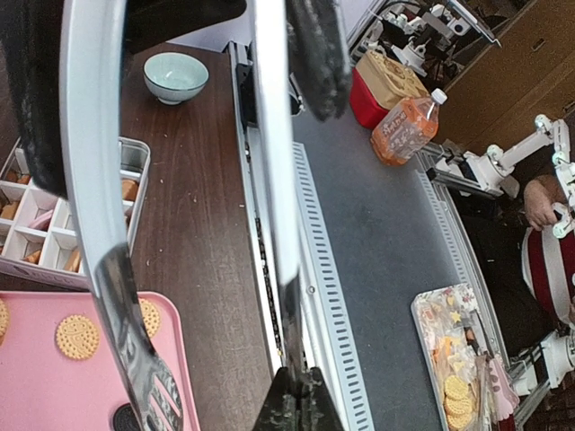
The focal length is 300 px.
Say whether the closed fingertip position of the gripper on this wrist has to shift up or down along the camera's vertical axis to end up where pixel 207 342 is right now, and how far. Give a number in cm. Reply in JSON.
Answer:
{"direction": "down", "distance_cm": 8.1}

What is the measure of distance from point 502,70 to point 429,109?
2305 mm

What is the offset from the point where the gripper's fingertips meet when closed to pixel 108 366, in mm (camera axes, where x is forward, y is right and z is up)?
(155, -195, -94)

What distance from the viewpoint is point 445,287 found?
528 millimetres

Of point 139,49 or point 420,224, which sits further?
point 420,224

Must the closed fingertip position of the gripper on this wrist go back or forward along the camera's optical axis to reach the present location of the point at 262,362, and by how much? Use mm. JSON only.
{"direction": "forward", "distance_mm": 240}

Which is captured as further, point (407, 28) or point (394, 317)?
point (407, 28)

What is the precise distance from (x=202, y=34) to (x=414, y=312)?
723 millimetres

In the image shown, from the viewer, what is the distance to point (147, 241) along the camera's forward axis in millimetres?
338

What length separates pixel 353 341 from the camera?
0.399 meters

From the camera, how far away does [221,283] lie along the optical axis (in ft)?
1.178

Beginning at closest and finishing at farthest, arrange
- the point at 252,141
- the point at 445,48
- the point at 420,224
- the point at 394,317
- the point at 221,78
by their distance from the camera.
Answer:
the point at 394,317
the point at 252,141
the point at 221,78
the point at 420,224
the point at 445,48

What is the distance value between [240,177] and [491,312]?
637mm

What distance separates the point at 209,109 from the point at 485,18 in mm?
3291

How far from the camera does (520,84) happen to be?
71.25 inches

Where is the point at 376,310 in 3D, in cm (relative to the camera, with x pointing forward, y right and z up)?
(44.4, 12.5, -13.2)

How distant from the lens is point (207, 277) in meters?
0.354

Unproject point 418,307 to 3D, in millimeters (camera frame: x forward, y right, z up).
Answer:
(468, 205, -140)

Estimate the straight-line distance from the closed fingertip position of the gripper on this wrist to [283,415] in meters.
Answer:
0.029

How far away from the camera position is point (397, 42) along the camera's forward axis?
3.713 feet

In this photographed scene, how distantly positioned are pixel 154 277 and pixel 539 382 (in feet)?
3.089

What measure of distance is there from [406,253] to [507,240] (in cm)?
55.6

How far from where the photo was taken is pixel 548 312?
2.203 ft

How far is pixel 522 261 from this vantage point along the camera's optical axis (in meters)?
0.783

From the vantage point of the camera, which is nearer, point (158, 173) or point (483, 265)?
point (158, 173)

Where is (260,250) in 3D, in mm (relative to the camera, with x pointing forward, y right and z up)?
(408, -48, -35)

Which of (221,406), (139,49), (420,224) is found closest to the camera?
(139,49)
